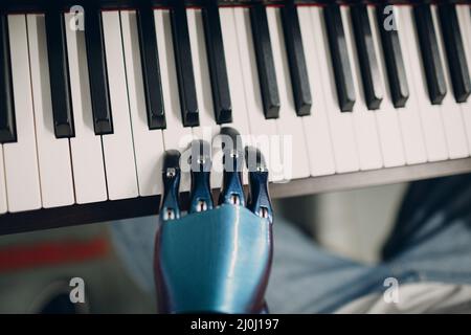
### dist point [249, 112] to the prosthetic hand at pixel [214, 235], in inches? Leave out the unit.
5.0

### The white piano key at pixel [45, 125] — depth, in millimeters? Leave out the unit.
536

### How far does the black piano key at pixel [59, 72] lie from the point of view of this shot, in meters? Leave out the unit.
0.537

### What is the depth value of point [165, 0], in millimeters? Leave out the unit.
558

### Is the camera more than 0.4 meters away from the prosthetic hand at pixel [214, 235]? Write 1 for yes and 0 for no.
1

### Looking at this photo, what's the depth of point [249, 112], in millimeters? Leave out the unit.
562

